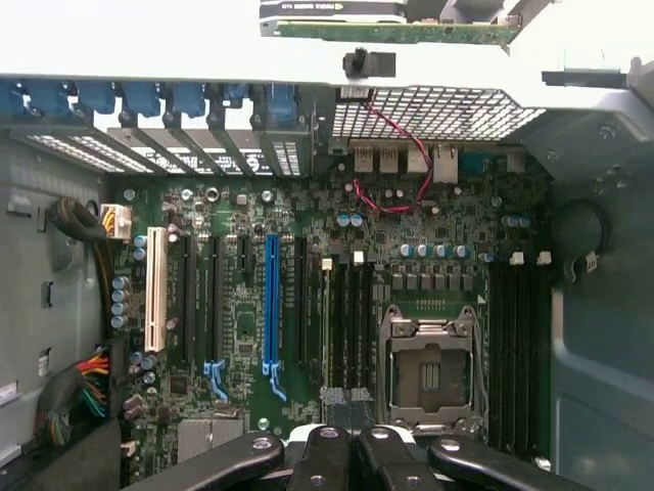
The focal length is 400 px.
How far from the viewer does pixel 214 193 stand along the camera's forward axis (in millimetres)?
295

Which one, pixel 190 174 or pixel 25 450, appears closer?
pixel 25 450

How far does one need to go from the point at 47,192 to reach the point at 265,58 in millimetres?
165

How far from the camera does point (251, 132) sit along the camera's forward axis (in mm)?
198

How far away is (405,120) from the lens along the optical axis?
0.228 metres

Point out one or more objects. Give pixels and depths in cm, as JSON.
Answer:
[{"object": "CPU socket", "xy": [430, 374], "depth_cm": 29.4}]

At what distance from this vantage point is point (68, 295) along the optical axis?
0.251 m

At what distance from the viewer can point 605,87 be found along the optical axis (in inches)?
6.67

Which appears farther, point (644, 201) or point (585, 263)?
point (585, 263)

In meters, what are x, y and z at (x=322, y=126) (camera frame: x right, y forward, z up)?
(-0.002, 0.242, 0.074)

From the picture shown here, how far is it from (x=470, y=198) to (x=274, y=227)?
14.8 centimetres

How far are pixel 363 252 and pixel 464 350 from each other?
0.103 metres

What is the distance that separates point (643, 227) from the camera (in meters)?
0.220

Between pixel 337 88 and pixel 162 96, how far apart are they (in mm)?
82

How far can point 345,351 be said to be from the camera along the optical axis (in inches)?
11.50

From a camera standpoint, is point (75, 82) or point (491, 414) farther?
point (491, 414)

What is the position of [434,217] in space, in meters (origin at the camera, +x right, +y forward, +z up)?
(0.081, 0.300, 0.024)

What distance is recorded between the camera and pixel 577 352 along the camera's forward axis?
0.276 meters
